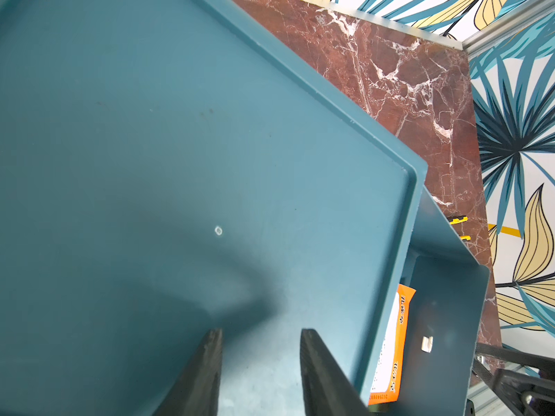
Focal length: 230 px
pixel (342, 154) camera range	13.0 cm
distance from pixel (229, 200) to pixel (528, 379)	24.7 cm
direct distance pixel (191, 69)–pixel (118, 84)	3.0 cm
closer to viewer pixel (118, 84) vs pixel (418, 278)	Pixel (118, 84)
